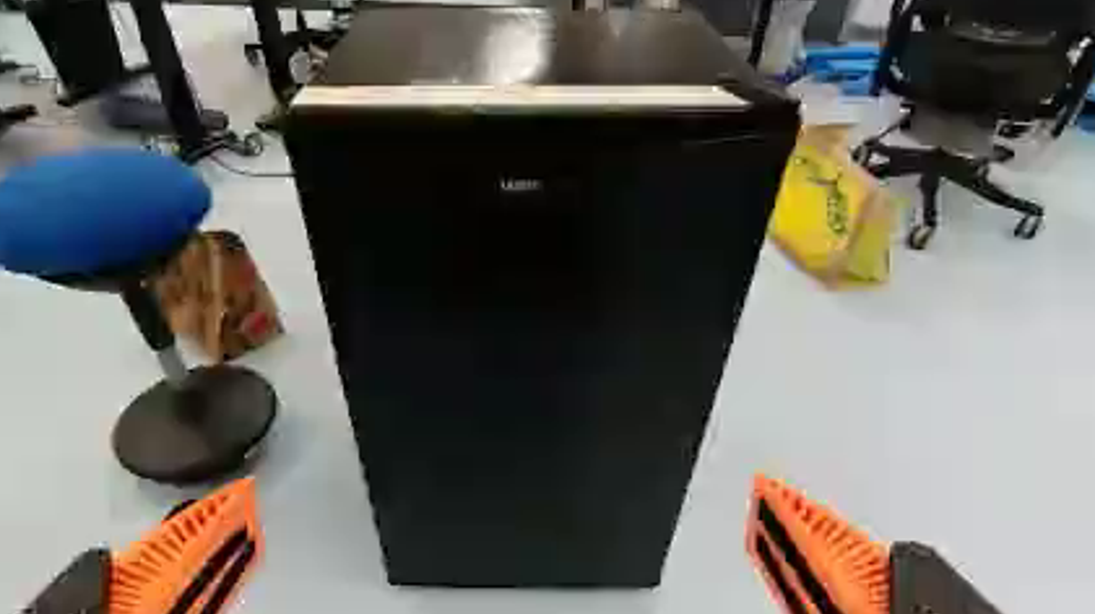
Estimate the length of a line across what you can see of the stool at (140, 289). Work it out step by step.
True size ≈ 58.3 cm
Edge pixels: (54, 156), (248, 455)
Size in pixels = √((248 − 54)² + (455 − 156)²) = 356 px
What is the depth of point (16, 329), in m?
1.62
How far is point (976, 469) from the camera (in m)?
1.24
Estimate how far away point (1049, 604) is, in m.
1.03
